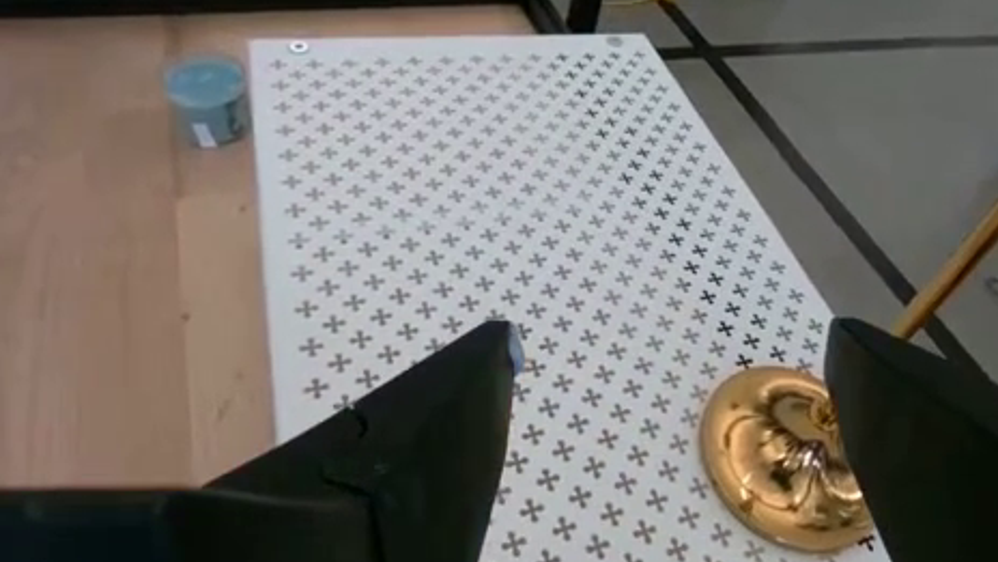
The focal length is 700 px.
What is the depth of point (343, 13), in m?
0.598
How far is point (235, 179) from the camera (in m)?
0.450
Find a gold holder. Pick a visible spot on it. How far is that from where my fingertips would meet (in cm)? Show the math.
Where the fingertips would meet: pixel (669, 348), depth ~ 10.9 cm
Gold holder: pixel (777, 468), depth ~ 22.7 cm
Forward = object depth - fingertip depth = 22.7 - 10.9 = 11.8 cm
Right of the fingertips ~ 4.7 cm
Down from the fingertips ~ 5.9 cm
Total distance = sqrt(forward**2 + right**2 + down**2) = sqrt(11.8**2 + 4.7**2 + 5.9**2) = 14.0 cm
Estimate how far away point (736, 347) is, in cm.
27.2
